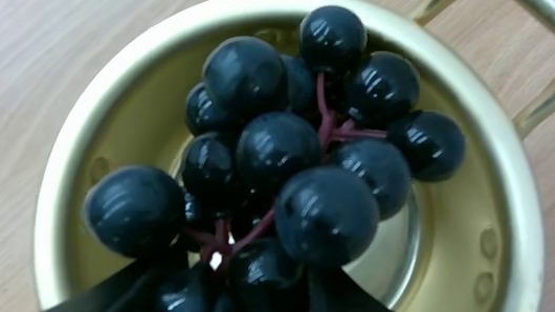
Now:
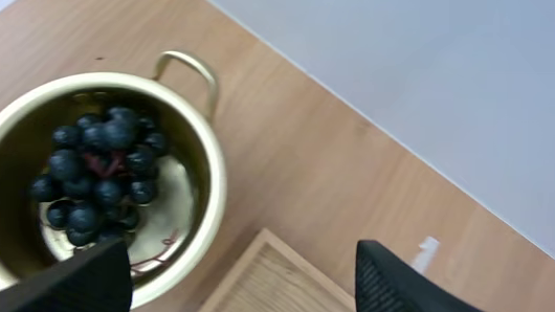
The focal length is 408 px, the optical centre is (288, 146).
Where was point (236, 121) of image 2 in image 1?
[512, 112]
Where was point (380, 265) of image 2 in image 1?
on the gripper
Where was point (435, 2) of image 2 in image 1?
out of view
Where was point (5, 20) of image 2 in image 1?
out of view
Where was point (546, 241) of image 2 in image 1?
out of view
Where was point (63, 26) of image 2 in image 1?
out of view
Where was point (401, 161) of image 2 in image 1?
out of view
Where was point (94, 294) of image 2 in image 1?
on the gripper
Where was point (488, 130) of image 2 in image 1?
out of view
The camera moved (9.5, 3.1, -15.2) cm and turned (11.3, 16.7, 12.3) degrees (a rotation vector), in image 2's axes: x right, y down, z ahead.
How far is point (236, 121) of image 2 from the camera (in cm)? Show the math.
Same point in image 1: (512, 112)
Lens distortion: small
With the camera's turn undone = (512, 112) rotated by (-11.3, -16.7, -12.3) degrees = (372, 162)
Shift in x = 372 − 236 = 136 px
Pixels from centre = 372 − 288 = 84 px
Depth = (focal length × move right − pixels from centre × move ahead) ÷ shift = (408 × 9.5 − 84 × (-15.2)) ÷ 136 = (3876 − (-1276.8)) ÷ 136 = 5152.8 ÷ 136 = 37.9 cm
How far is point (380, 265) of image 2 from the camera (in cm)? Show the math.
Same point in image 1: it moves with the camera, so can't triangulate
Depth ≈ 9.7 cm
